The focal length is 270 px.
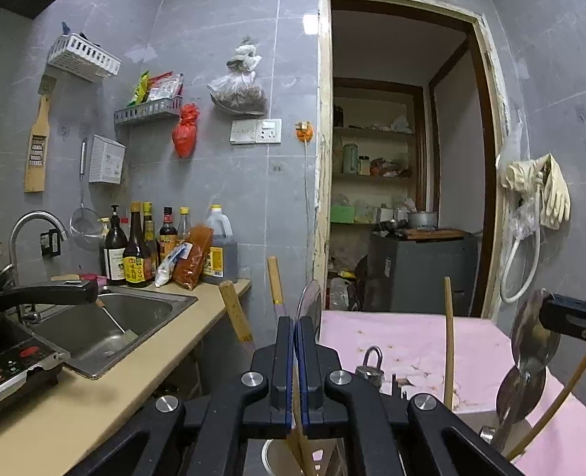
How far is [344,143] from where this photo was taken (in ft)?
6.99

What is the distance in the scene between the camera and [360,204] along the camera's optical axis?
7.132ft

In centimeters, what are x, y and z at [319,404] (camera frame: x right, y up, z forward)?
(0.8, -4.8, 6.9)

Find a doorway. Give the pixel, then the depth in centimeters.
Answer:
(399, 166), 208.7 centimeters

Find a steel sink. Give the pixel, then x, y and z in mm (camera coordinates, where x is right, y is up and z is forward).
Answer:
[119,323], at (-508, -241, 654)

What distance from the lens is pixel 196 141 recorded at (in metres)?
0.89

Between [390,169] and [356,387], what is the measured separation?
2.24 metres

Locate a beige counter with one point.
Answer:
(74,411)

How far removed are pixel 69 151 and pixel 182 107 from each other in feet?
1.38

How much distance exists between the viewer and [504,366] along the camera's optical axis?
359 mm

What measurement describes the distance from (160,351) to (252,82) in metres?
0.80

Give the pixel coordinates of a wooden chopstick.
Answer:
(304, 442)

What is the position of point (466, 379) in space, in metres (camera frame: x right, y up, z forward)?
(0.294, -0.234, 0.347)

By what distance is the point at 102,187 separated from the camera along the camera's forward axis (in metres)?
0.79

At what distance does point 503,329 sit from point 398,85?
6.457 feet

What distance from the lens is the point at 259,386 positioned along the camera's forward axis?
0.07 meters

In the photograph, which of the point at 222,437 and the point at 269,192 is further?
the point at 269,192

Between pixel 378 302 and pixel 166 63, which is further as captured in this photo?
pixel 378 302

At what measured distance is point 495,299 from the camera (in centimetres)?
83.2

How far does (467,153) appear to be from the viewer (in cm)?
134.1

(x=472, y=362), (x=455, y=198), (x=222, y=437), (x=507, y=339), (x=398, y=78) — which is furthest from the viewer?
(x=398, y=78)
